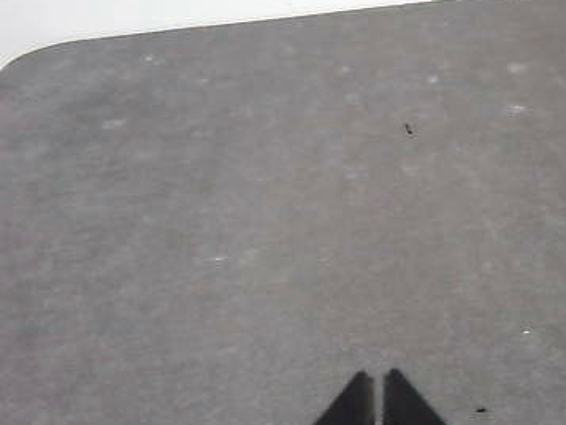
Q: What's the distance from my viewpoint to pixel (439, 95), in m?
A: 0.507 m.
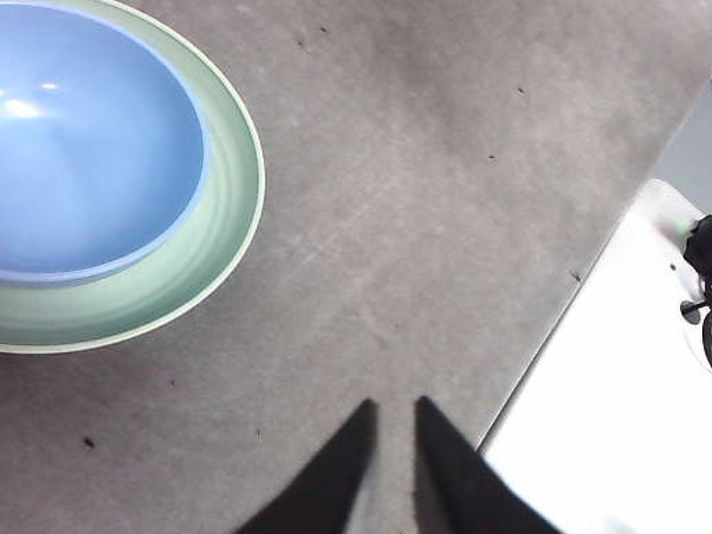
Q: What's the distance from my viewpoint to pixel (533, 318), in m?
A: 0.411 m.
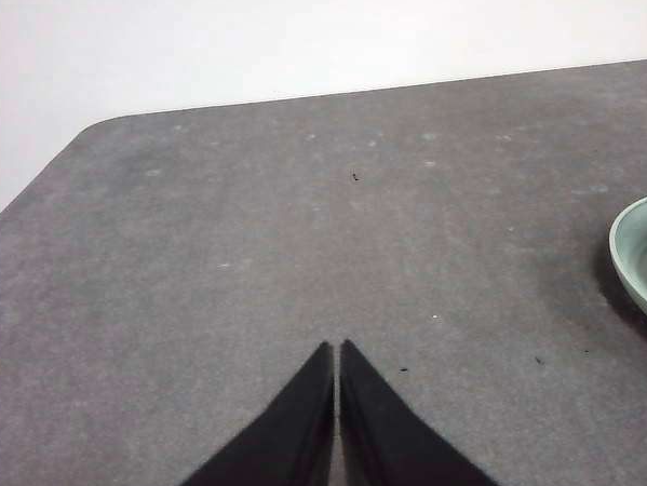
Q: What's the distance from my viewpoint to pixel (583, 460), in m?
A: 0.216 m.
